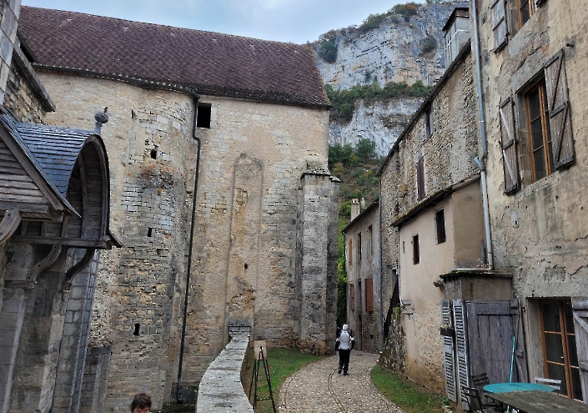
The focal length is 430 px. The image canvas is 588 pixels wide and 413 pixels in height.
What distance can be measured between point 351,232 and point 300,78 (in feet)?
31.6

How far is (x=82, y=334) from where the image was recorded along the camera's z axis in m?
7.46

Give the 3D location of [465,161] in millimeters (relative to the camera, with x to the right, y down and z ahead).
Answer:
(3848, -1009, 9451)

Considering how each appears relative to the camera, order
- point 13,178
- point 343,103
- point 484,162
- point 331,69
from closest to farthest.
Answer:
point 13,178, point 484,162, point 343,103, point 331,69

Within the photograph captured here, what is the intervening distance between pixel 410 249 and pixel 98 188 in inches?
264

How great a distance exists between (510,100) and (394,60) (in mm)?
53956

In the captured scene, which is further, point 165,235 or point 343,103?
point 343,103

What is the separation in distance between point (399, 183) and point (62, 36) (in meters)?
12.8

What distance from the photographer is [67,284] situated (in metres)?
6.07

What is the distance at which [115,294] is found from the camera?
11970 mm

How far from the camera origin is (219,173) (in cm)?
1477

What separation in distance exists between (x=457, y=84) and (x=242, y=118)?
7.76m

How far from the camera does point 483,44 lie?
815 cm

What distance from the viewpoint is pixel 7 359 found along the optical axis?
4.90m

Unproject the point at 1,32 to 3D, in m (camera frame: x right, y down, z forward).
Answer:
(-3.03, -1.80, 4.49)

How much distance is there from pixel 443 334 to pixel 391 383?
245cm

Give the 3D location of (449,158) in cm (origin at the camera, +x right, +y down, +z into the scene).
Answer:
(384, -118, 1046)

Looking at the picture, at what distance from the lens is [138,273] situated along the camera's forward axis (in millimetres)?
12252

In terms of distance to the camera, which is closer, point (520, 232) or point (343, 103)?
point (520, 232)

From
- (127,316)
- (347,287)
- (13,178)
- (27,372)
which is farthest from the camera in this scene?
(347,287)

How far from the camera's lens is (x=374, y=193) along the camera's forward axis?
38.4m

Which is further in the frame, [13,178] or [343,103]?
[343,103]

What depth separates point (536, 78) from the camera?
6.38m
